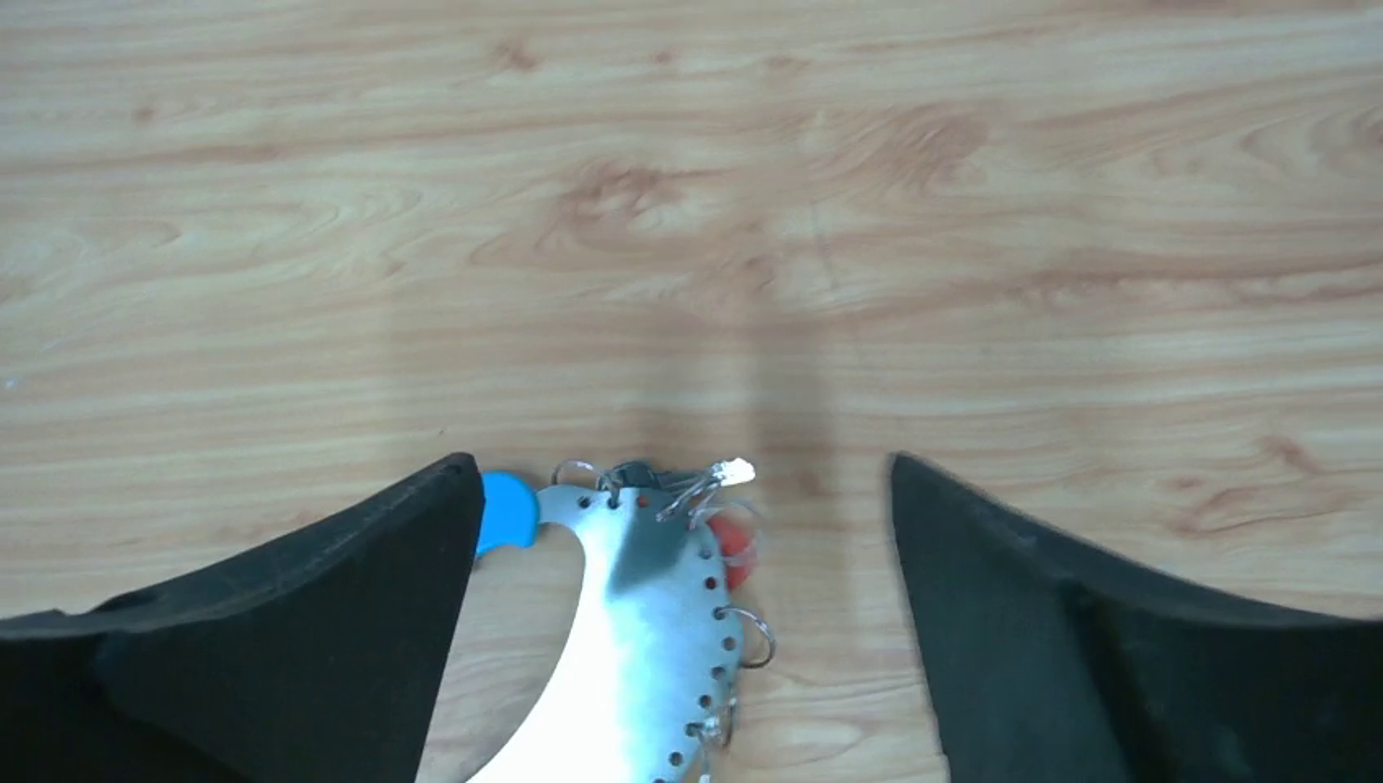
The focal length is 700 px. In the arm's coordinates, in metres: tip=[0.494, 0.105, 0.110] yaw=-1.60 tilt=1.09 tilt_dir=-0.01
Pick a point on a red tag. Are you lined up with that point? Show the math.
Red tag: at (736, 548)
Spot straight below the gripper: (680, 495)
Offset right in the image ~ 0.018 m
Offset up in the image ~ -0.017 m
Image right, in the arm's axes = (cos(yaw), sin(yaw)) = (cos(-1.60), sin(-1.60)) = (-0.029, -1.000)
Image up, in the arm's axes = (-sin(yaw), cos(yaw)) = (1.000, -0.029)
Move = offset right * image right + offset up * image up = 0.018 * (-0.029, -1.000) + (-0.017) * (1.000, -0.029) = (-0.018, -0.018) m
Goal = tip + move = (0.494, 0.105) + (-0.018, -0.018) = (0.476, 0.087) m
Distance to move = sqrt((-0.018)**2 + (-0.018)**2) = 0.025 m
Lined up (within 0.02 m)? 0.025 >= 0.02, so no
